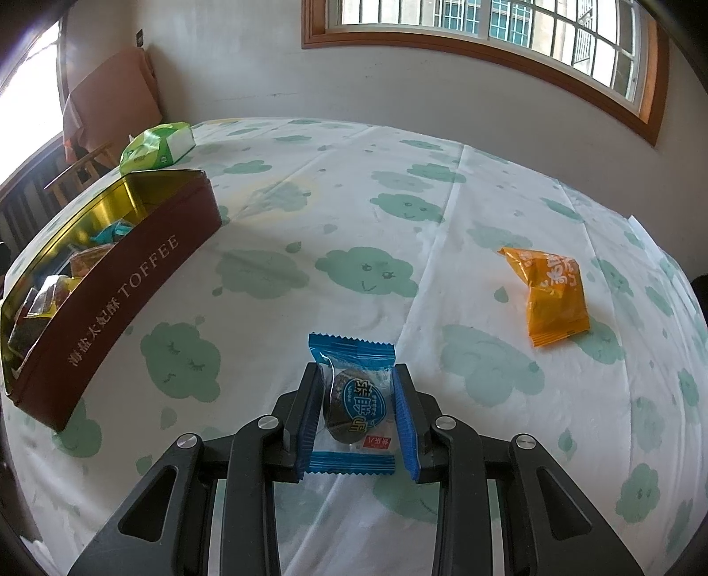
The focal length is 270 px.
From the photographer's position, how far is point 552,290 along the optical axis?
0.468 ft

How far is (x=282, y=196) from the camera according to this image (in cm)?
24.5

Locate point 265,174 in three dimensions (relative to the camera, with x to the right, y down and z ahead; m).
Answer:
(-0.104, -0.146, 0.281)

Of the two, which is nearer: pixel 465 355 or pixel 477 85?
pixel 465 355

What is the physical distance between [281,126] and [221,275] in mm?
422

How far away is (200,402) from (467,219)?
9.76 inches

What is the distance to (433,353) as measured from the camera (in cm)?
14.1

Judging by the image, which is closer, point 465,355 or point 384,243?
point 465,355

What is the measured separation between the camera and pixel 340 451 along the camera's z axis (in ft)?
0.31

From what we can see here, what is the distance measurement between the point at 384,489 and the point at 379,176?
0.28m

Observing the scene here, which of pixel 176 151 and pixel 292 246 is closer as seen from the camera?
pixel 292 246

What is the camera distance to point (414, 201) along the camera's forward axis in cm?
24.2

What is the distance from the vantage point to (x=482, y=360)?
0.14m

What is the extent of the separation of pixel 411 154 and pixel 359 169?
10.1 cm

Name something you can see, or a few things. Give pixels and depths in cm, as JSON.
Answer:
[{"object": "blue-wrapped round snack", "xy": [352, 398], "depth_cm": 10.2}, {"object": "dark red outer wall", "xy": [145, 270], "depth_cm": 14.9}, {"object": "orange snack packet", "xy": [551, 293], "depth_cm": 14.2}, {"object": "tin", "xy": [151, 247], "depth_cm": 15.0}]

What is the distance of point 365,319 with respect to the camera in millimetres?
155

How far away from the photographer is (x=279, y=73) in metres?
0.97

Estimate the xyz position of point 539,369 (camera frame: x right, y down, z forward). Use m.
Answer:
(0.110, 0.041, 0.132)
